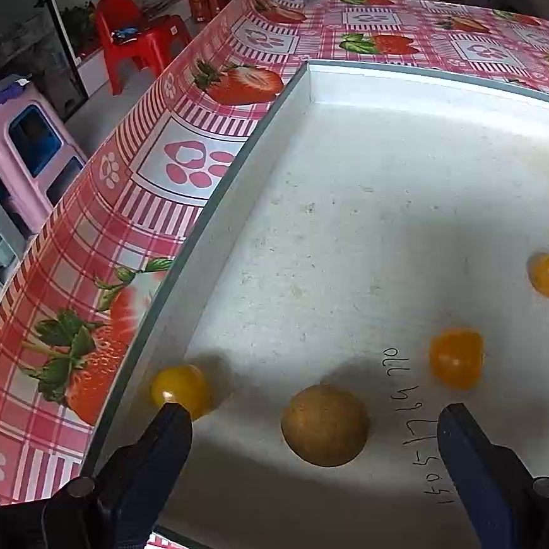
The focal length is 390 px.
In terms of distance from the viewer, the brown fruit at pixel (324,426) is, compared with the white tray at pixel (284,125), closer.
Vertical direction in the photo, the white tray at pixel (284,125) to the brown fruit at pixel (324,426): down.
